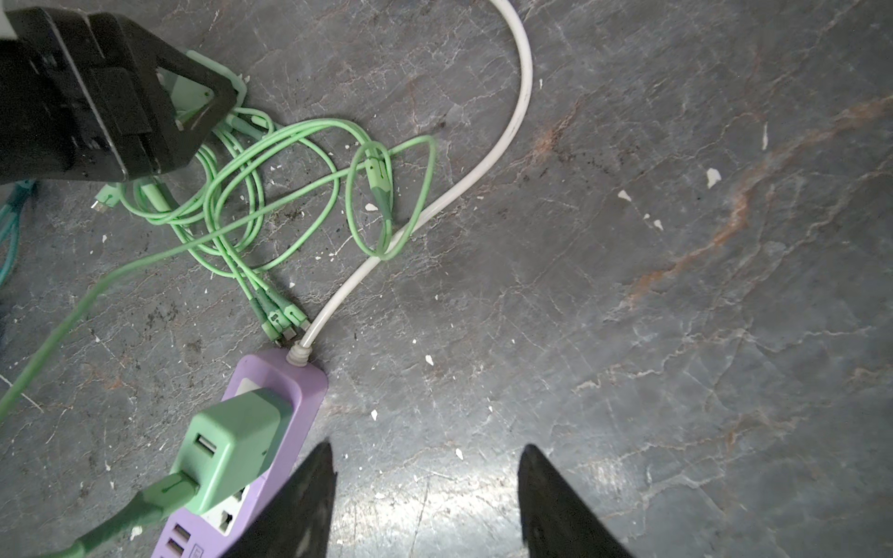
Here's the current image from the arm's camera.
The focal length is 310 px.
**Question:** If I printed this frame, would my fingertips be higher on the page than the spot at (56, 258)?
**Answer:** no

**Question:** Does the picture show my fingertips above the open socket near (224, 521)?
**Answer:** yes

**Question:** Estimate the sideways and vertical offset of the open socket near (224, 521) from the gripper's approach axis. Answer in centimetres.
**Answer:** 12.3 centimetres left and 12.4 centimetres down

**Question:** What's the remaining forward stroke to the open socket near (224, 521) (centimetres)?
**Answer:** 4.8 centimetres

